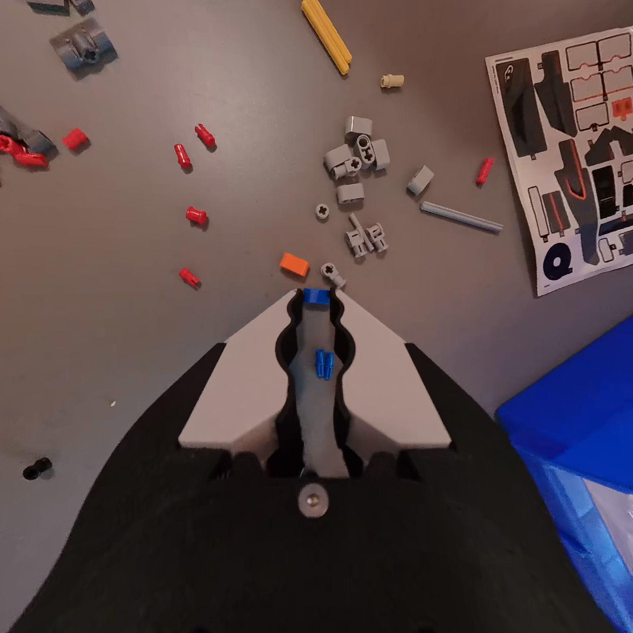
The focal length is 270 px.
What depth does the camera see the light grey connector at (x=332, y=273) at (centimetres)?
15.1 centimetres.
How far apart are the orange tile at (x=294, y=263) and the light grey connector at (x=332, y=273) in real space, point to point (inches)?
Just about 0.9 inches.
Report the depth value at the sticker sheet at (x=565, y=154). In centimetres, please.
I'd say 17.2 centimetres.
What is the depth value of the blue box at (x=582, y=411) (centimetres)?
I'd say 14.0 centimetres.
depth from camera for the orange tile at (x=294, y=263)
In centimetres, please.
The camera is 14.8 centimetres from the orange tile at (x=294, y=263).
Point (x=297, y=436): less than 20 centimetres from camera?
Yes
